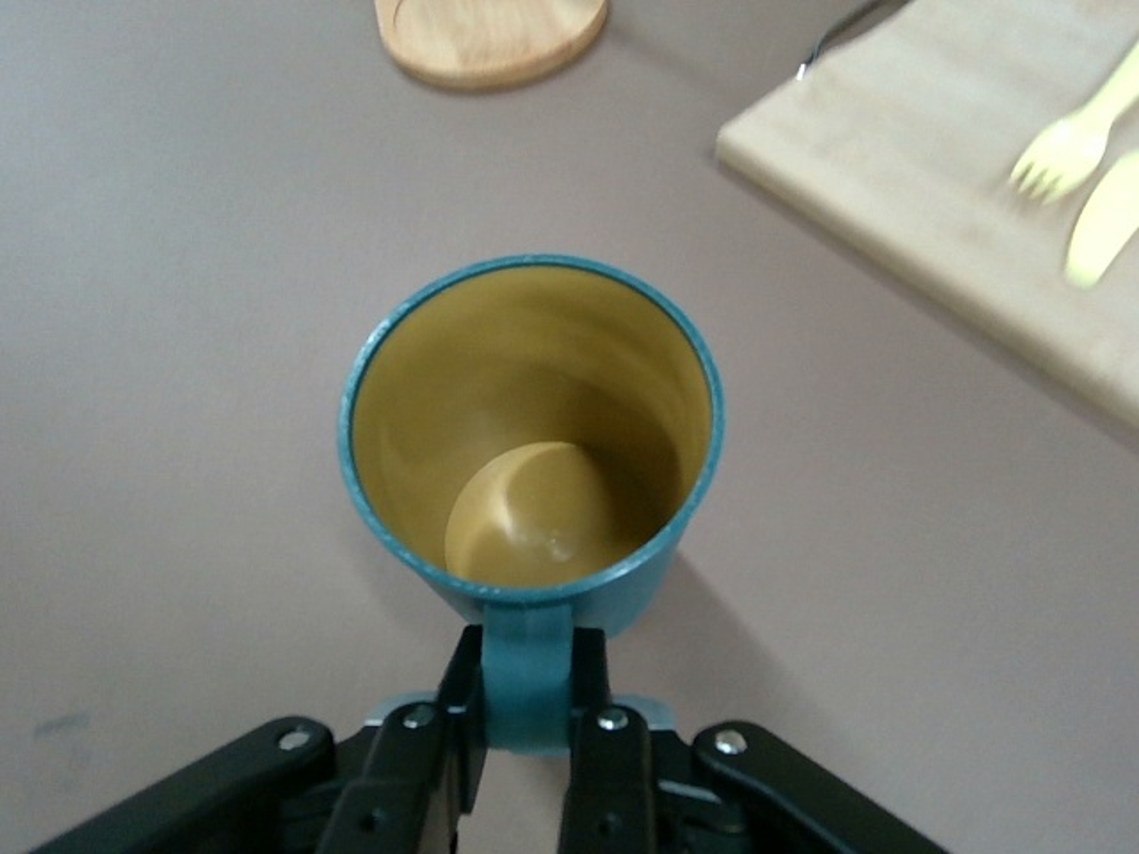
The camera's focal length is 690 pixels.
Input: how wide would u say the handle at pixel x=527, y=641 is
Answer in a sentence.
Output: A gripper closing on the handle at pixel x=527, y=641 needs an opening of about 1.6 centimetres.
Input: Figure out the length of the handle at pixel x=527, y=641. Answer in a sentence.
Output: At its longest, the handle at pixel x=527, y=641 measures roughly 2.8 centimetres.
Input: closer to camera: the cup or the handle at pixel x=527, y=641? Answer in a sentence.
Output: The cup and the handle at pixel x=527, y=641 differ in depth, and the closer of them is the handle.
